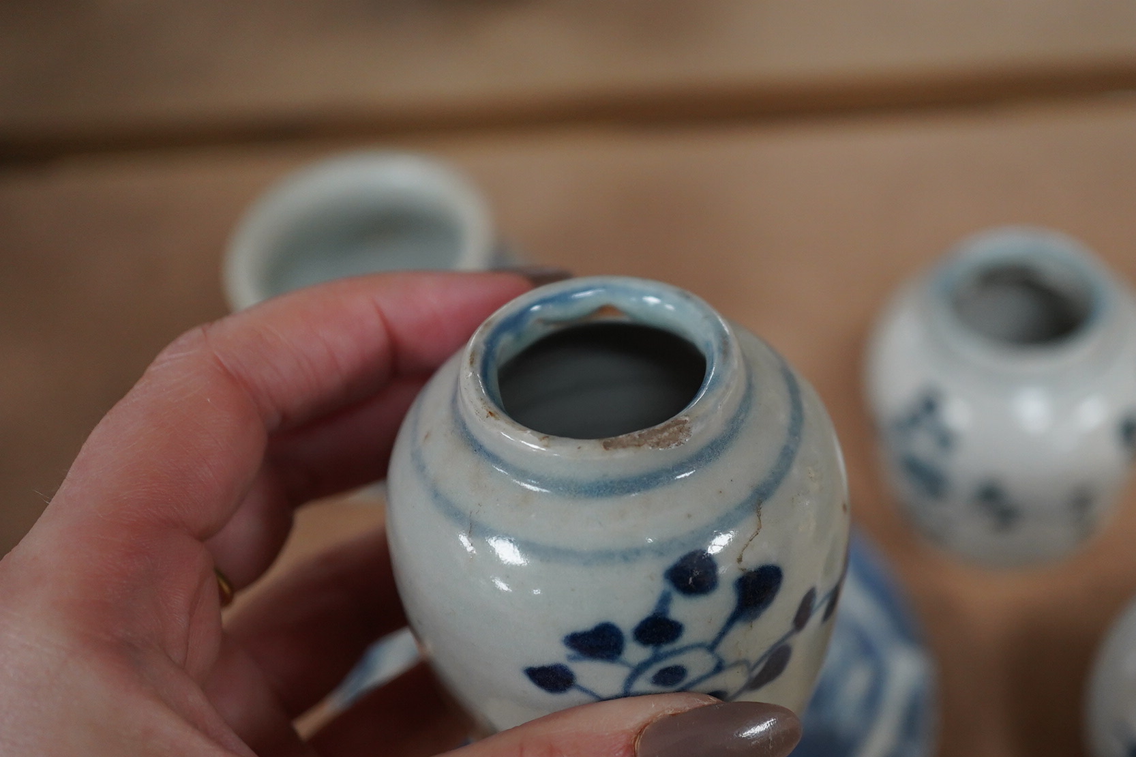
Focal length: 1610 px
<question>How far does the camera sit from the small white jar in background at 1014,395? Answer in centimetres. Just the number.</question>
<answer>29.4</answer>
